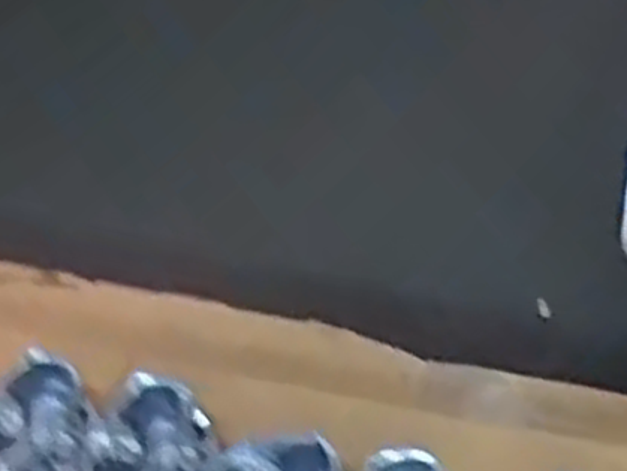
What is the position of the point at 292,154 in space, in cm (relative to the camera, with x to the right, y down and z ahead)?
(-3.3, -12.9, 184.1)

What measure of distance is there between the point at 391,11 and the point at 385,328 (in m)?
0.51

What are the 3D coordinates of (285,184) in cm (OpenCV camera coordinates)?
(-4.5, -8.2, 185.1)

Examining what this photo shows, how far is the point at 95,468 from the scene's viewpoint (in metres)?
0.63

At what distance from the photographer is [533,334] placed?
1.95m

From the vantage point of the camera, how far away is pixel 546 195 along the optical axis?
1.92 m

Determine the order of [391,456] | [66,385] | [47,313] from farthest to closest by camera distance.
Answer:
[47,313] → [66,385] → [391,456]

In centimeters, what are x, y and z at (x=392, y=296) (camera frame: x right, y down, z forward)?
(13.2, 10.2, 188.7)

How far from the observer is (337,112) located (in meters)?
1.79

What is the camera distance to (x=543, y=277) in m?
1.96

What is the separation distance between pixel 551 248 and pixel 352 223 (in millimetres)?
363

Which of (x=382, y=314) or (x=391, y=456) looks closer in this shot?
(x=391, y=456)

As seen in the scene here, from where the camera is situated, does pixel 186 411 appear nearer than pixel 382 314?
Yes

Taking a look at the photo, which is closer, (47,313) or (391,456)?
(391,456)

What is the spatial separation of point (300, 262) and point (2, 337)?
3.661 ft

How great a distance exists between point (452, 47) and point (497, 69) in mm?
96

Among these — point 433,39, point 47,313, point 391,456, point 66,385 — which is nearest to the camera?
point 391,456

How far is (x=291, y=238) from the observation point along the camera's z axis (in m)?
1.86

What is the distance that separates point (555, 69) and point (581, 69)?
0.05 m

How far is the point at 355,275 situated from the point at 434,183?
0.661 ft

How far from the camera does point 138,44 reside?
1760mm

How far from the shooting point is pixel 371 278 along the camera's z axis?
1.88 m

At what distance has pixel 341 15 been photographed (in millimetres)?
1711
